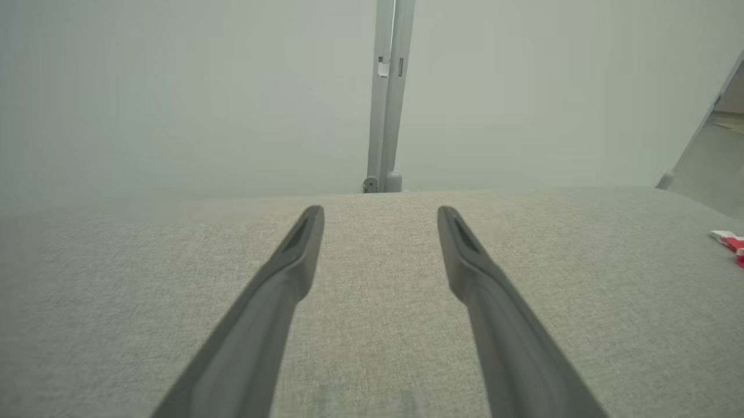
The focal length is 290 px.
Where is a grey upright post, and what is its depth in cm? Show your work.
Position in the image: (389, 93)
Edge pixels: (371, 95), (403, 97)
Span in the image = √((403 - 371)² + (97 - 95)²) = 32 px
Real span ≈ 7.0 cm
Depth = focal length · real span / span in the image = 290 · 7.0 / 32 = 63.4 cm
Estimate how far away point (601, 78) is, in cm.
67.8
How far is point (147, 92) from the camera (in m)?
0.502
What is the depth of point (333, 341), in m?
0.183
